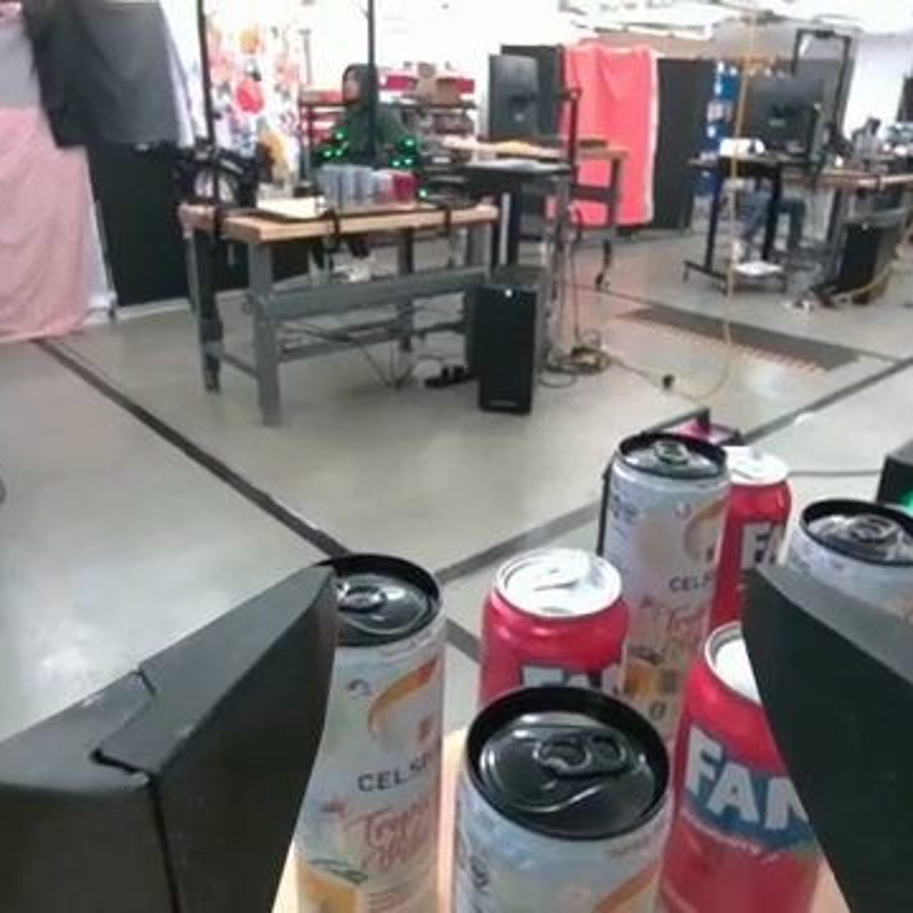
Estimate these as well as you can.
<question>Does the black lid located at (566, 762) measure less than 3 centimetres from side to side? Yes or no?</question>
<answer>no</answer>
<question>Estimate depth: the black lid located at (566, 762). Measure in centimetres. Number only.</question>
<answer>21.3</answer>
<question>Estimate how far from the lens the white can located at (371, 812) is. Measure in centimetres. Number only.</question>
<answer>28.1</answer>
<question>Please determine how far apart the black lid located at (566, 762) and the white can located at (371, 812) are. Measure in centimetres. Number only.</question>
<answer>10.0</answer>
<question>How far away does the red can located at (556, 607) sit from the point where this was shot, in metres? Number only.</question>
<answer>0.337</answer>
